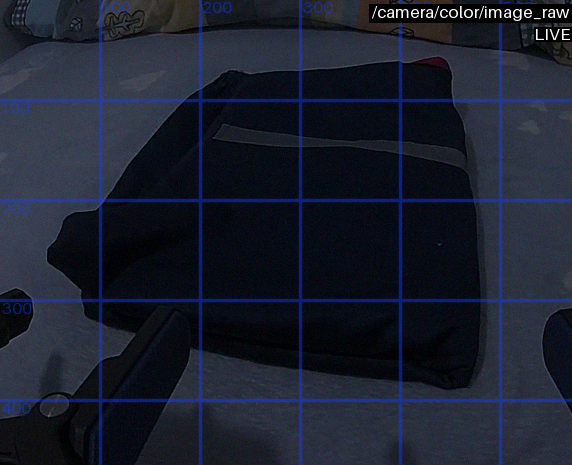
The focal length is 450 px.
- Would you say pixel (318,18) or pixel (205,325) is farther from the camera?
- Pixel (318,18)
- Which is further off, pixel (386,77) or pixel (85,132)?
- Pixel (85,132)
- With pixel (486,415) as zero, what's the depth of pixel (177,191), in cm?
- 9.7 cm
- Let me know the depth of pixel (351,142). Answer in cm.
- 36.2 cm
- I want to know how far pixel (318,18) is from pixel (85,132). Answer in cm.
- 46.7 cm
